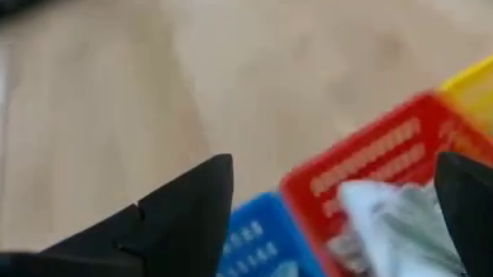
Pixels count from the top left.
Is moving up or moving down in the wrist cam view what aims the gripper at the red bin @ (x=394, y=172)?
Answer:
Down
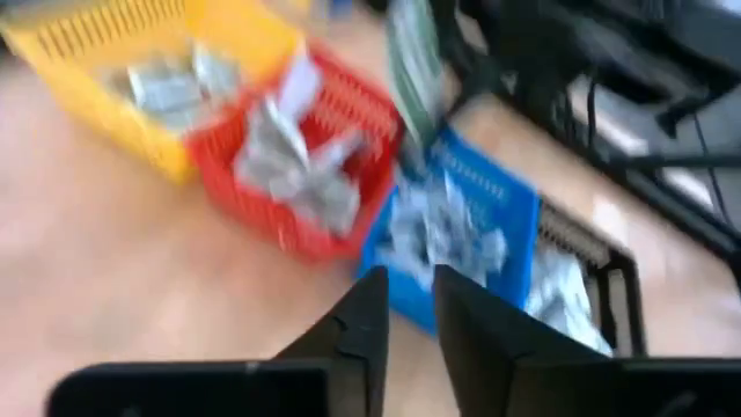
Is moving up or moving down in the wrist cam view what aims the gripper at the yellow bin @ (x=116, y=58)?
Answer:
Up
